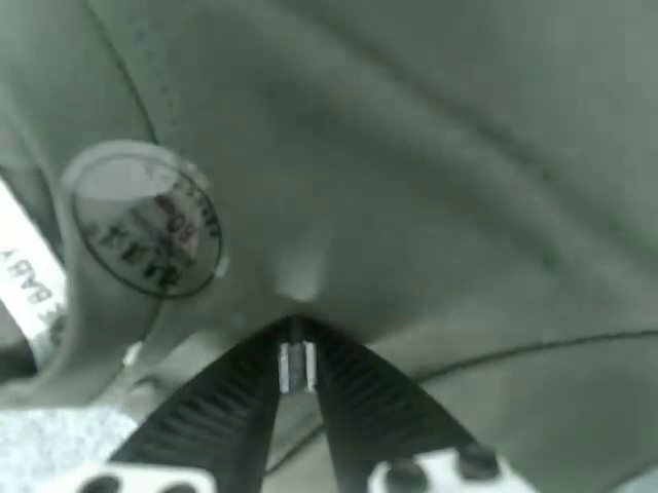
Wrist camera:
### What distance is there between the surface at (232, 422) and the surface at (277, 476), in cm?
That's roughly 5.6 centimeters.

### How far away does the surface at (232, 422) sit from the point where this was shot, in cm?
The depth is 9.1 centimeters.

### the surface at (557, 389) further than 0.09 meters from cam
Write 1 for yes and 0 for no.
1

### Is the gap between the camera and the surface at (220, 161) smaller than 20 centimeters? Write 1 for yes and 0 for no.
1

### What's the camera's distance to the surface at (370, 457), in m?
I'd say 0.082 meters.

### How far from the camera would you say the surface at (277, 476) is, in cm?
Maybe 13.6 centimeters.

